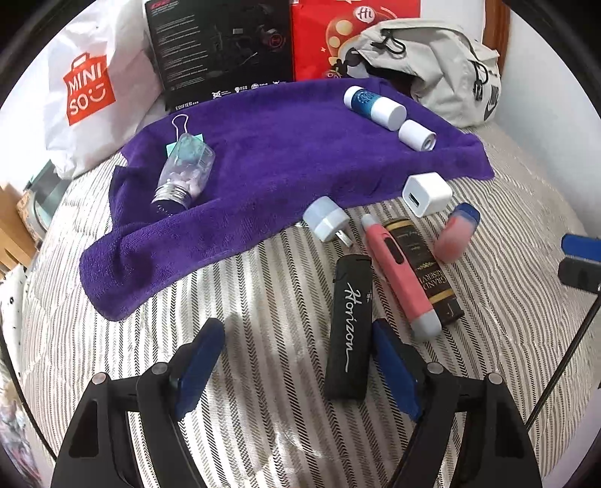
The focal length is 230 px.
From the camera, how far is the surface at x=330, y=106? Depth: 0.26 metres.
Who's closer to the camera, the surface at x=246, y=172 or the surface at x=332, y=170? The surface at x=332, y=170, it seems.
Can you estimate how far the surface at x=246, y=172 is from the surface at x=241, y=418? That's roughly 0.18 metres.
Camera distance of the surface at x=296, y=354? The camera is 0.11 metres from the surface at x=296, y=354.
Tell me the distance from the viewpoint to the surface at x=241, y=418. I'd estimate 0.10 metres.
